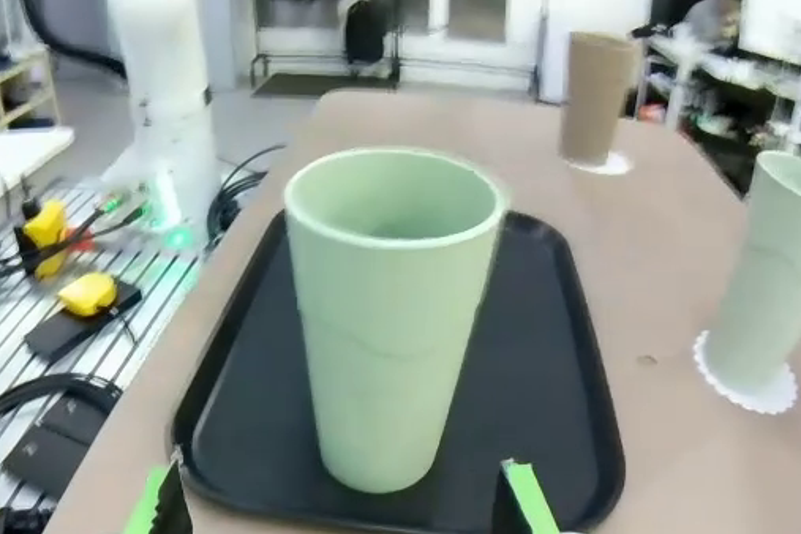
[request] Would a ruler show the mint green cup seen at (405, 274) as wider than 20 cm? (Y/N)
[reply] N
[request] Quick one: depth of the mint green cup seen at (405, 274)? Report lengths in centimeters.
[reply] Maybe 19.8 cm.
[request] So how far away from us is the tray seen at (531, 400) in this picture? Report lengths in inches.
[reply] Around 13.6 in.
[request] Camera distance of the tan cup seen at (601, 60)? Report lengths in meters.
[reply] About 0.550 m.
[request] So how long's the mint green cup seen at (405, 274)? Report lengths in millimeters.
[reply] I'd say 167 mm.
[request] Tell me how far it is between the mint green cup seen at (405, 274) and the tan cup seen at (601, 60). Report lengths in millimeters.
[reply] Roughly 525 mm.
